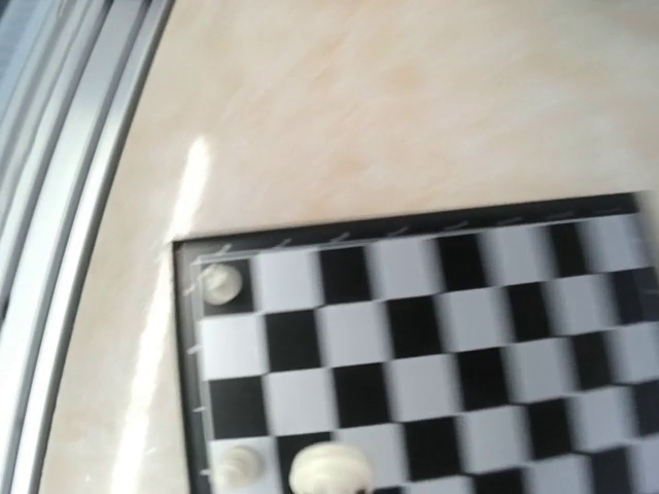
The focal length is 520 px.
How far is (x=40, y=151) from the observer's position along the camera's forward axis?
0.316 meters

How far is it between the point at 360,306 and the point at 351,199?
0.068 m

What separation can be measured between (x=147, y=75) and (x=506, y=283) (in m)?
0.263

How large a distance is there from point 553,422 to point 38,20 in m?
0.435

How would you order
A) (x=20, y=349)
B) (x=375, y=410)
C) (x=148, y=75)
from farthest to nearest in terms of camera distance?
(x=148, y=75), (x=20, y=349), (x=375, y=410)

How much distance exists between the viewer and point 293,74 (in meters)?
0.333

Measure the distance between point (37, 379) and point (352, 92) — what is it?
0.855ft

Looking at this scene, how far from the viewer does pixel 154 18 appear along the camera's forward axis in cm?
34.7

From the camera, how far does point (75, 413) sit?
0.898 ft

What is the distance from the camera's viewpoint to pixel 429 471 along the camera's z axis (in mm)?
251

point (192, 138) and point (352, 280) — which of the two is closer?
point (352, 280)

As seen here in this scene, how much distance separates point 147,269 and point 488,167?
8.44 inches

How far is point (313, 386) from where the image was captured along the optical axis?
0.864ft

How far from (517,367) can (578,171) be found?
137 millimetres

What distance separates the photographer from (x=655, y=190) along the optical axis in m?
0.312

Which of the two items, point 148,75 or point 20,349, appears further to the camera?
point 148,75

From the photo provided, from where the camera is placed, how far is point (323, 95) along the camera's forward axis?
0.329 m

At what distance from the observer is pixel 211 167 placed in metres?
0.314

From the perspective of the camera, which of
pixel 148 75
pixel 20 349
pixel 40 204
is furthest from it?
pixel 148 75

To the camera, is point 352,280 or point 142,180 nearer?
point 352,280

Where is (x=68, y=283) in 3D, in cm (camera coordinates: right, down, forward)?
(-15.3, 2.2, 29.4)

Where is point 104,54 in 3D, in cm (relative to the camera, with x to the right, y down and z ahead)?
(-15.3, -13.5, 33.8)

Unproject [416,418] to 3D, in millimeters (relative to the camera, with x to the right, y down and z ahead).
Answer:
(47, 87, 259)
